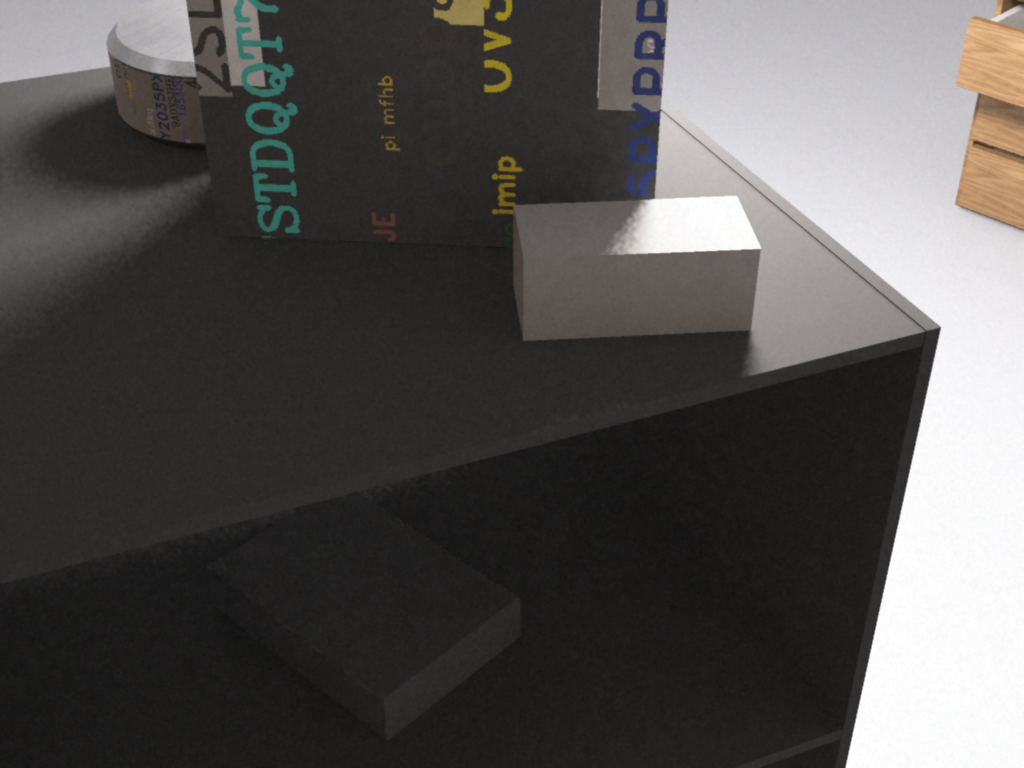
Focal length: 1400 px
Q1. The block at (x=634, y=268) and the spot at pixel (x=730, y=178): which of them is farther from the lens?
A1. The spot at pixel (x=730, y=178)

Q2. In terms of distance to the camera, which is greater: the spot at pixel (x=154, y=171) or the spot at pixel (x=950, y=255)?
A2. The spot at pixel (x=950, y=255)

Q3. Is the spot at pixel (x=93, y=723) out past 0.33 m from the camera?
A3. Yep

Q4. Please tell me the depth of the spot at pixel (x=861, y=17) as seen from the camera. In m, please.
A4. About 2.118 m

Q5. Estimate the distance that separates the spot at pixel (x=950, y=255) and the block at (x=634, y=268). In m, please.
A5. About 1.221 m

